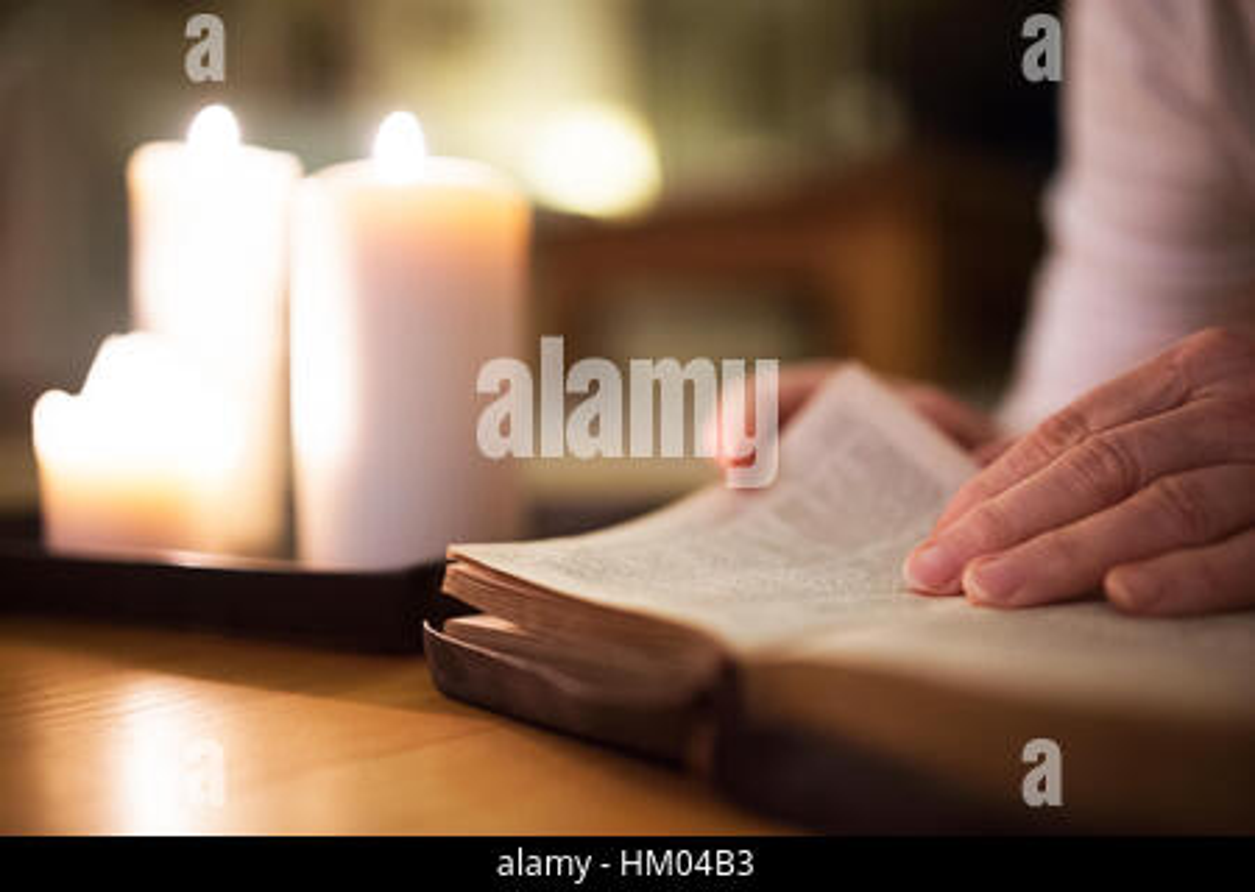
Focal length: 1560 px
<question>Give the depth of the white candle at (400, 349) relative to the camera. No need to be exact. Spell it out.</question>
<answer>twenty inches</answer>
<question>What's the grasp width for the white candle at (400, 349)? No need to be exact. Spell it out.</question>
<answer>three inches</answer>
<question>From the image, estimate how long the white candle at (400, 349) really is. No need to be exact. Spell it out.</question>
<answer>six inches</answer>
